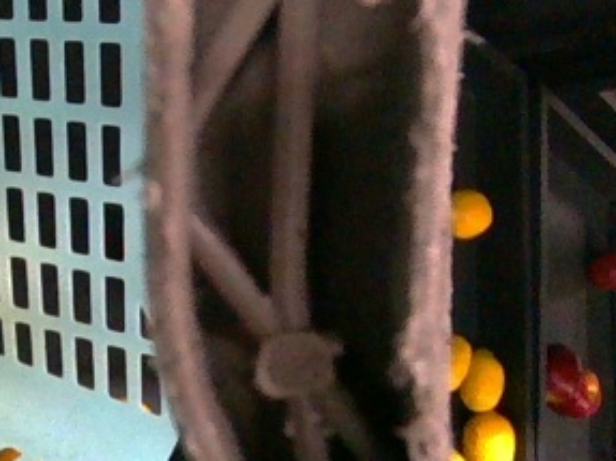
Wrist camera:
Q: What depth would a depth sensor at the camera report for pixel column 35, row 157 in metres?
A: approx. 0.272m
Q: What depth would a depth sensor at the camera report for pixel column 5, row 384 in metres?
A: approx. 0.302m
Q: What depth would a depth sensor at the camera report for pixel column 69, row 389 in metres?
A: approx. 0.295m
